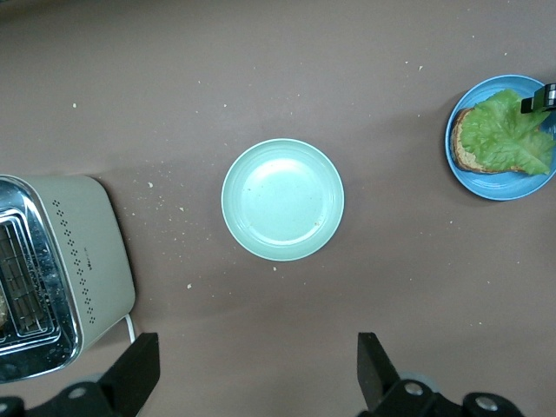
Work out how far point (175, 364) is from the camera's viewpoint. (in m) 0.593 metres
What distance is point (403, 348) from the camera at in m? 0.594 metres
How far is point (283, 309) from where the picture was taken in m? 0.584 metres
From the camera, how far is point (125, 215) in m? 0.564 metres
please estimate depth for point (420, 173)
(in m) 0.561 metres
